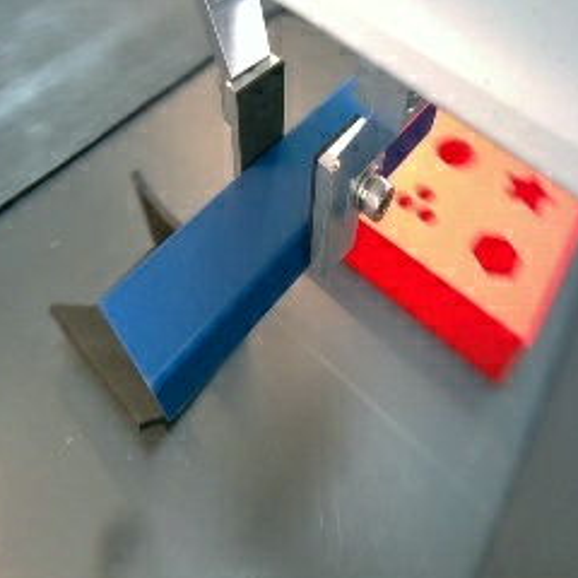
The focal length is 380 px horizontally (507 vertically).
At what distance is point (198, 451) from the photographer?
10.92 inches

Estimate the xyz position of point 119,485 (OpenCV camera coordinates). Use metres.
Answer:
(-0.123, 0.107, 0.266)

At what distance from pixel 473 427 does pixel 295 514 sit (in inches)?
5.57

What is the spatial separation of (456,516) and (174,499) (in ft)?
0.634

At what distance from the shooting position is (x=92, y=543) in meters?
0.249

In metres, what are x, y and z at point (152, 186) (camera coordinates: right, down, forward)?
(-0.152, -0.086, 0.414)

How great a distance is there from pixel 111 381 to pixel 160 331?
0.605 feet

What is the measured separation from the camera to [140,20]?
48.2 centimetres

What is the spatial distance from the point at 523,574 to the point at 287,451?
0.495 feet

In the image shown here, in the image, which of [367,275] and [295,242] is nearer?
[295,242]

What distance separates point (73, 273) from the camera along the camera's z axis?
0.357 metres

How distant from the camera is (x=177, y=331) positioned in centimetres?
10.9

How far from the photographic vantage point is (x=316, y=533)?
0.826 ft

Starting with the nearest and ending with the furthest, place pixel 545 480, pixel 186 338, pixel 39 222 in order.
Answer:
1. pixel 186 338
2. pixel 545 480
3. pixel 39 222

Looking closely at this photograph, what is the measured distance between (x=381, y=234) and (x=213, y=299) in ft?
0.723

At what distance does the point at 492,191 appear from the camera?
12.98 inches

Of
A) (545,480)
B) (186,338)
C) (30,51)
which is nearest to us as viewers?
(186,338)

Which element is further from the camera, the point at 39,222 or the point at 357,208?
the point at 39,222

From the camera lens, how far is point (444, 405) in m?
0.293

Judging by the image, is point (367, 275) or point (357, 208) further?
point (367, 275)

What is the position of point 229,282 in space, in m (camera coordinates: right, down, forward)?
(-0.018, -0.001, 0.117)

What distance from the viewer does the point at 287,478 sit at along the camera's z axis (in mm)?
268

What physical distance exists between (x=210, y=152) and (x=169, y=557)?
0.321 metres
